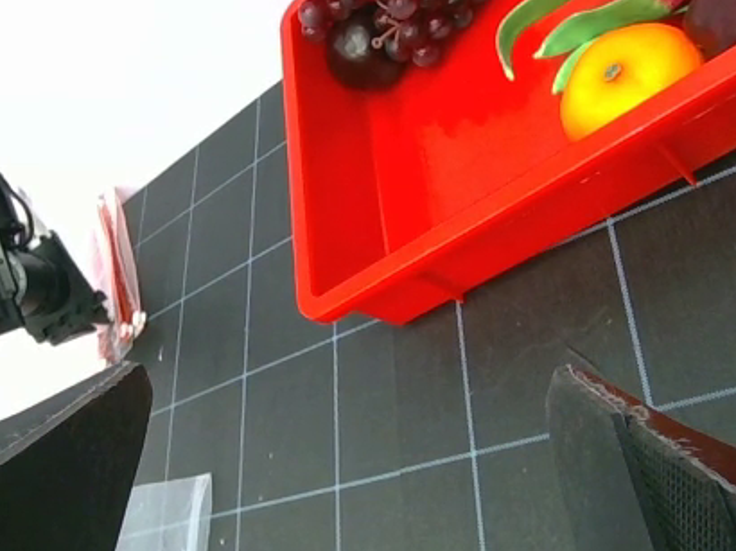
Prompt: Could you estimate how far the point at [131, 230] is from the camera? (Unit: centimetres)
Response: roughly 81.6 cm

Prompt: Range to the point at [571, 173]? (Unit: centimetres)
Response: roughly 32.1 cm

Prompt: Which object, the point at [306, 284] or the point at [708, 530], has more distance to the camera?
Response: the point at [306, 284]

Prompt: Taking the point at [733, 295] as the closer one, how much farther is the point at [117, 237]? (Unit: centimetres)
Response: roughly 49.1 cm

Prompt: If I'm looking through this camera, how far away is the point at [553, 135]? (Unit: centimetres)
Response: roughly 43.0 cm

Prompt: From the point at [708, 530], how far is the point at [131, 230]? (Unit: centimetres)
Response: roughly 80.3 cm

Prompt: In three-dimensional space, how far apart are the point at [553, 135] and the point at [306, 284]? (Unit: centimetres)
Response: roughly 17.5 cm

